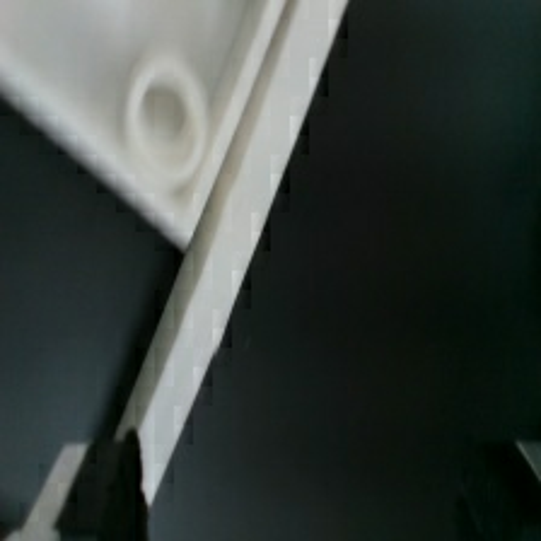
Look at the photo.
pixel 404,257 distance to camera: 10.3 in.
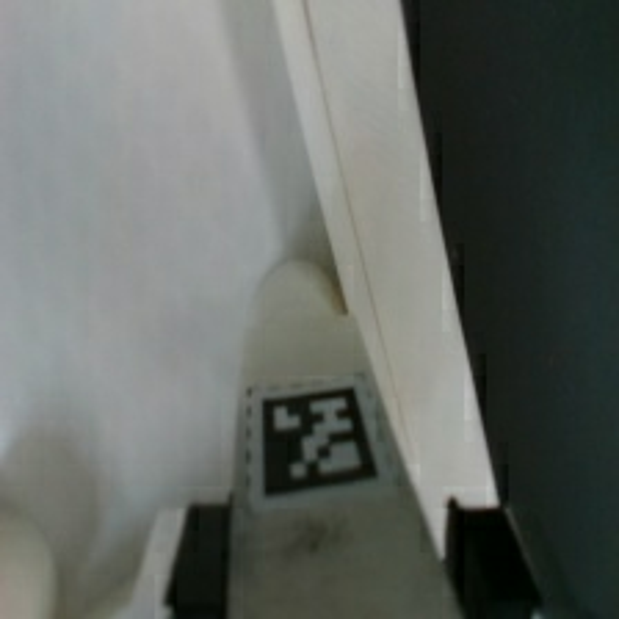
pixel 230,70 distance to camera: 5.1 in.
